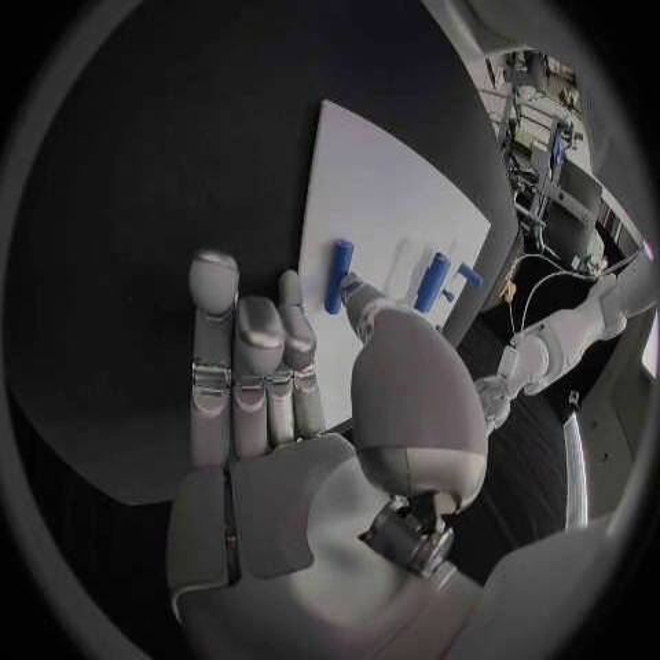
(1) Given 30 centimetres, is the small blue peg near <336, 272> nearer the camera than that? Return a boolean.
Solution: true
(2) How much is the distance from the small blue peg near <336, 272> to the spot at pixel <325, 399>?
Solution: 17.8 centimetres
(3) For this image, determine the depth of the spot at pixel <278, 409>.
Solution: 10.4 centimetres
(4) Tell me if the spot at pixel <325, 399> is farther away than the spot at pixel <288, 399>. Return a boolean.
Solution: true
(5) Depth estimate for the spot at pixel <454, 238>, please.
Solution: 21.7 centimetres
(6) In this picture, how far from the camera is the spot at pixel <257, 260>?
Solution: 12.3 centimetres
